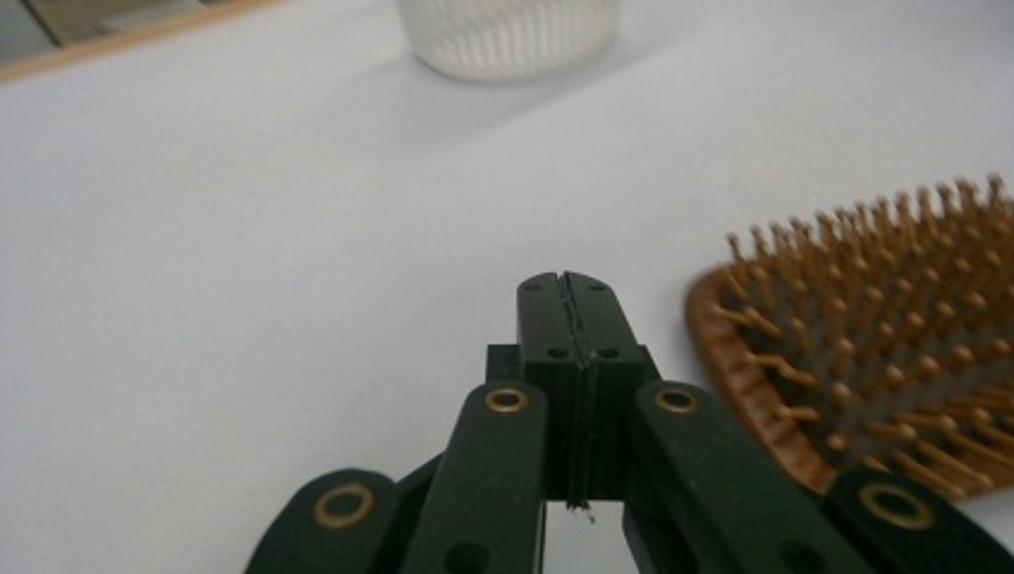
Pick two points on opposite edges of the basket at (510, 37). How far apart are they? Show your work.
Actual span ≈ 11.0 cm
Edges: (410, 41), (608, 41)
Span in pixels = 608 − 410 = 198 px
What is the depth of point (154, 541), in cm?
13.7
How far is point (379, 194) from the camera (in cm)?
22.1
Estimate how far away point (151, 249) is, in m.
0.209
